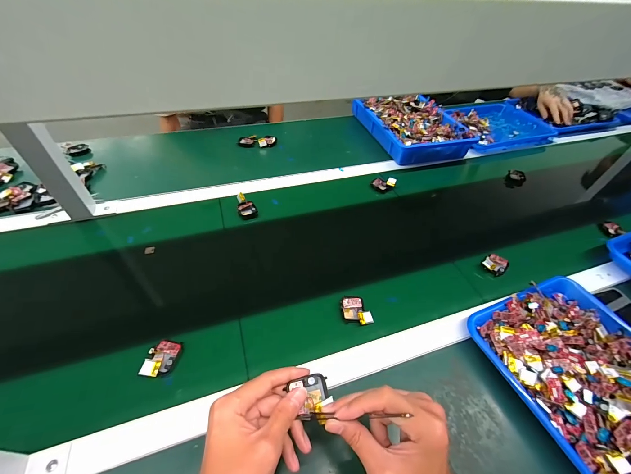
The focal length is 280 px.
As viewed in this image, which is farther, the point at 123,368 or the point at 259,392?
the point at 123,368

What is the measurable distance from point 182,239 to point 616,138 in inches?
65.55

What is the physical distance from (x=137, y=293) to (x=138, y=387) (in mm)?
359

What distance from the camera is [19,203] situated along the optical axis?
56.1 centimetres

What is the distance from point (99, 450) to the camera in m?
0.32

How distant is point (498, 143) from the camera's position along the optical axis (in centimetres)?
84.6

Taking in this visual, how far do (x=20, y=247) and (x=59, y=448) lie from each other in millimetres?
385

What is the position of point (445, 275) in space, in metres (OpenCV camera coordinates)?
(0.257, 0.075, 0.550)

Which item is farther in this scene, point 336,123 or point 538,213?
point 538,213

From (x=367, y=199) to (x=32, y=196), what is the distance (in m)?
0.72

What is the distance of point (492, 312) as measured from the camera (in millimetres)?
436

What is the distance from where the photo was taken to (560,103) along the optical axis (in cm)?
93.9

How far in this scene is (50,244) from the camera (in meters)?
0.53

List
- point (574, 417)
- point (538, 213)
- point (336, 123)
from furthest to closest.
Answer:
point (538, 213)
point (336, 123)
point (574, 417)

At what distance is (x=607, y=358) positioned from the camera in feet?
1.35

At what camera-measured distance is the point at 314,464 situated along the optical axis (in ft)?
1.05

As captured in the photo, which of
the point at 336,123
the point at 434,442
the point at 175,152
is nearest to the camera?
the point at 434,442

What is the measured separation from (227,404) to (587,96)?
1616mm

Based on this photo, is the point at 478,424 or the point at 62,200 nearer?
the point at 478,424

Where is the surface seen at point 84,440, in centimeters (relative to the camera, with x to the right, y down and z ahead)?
(-26.9, 23.7, 32.6)

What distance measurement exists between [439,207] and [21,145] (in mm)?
2006

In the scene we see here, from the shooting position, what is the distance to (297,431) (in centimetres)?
28.4

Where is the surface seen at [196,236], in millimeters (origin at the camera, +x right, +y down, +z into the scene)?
(-242, 0, 568)
